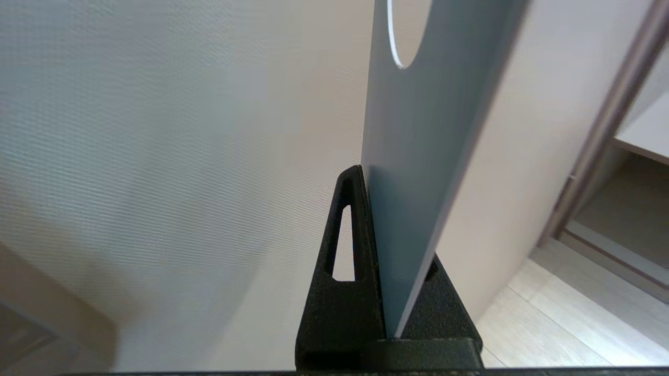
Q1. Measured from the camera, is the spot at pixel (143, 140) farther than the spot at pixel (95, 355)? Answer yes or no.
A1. No

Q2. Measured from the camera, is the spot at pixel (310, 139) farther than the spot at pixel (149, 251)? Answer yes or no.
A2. Yes

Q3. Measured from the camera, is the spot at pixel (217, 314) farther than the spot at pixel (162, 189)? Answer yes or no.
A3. Yes

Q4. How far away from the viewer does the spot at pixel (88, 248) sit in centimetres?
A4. 18

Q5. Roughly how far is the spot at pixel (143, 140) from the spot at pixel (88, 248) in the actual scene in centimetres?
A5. 7

